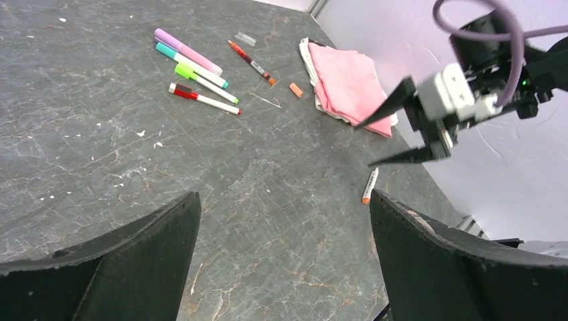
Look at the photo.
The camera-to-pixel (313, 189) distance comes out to 18.5 inches.
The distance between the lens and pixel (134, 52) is 16.8 inches.
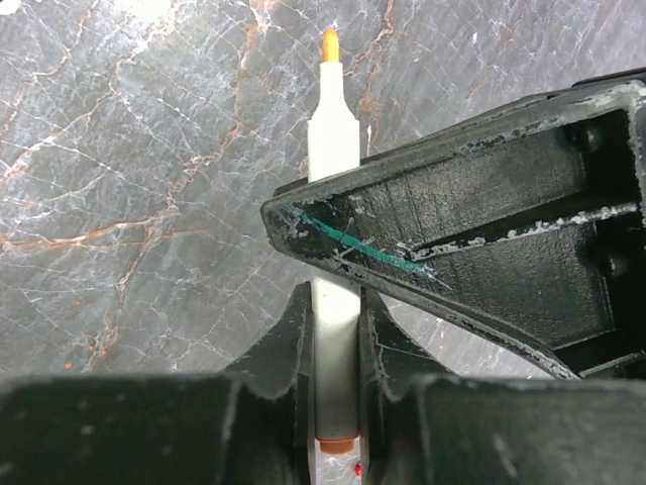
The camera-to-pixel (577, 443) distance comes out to 1.2 inches.
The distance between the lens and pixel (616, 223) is 3.7 inches.
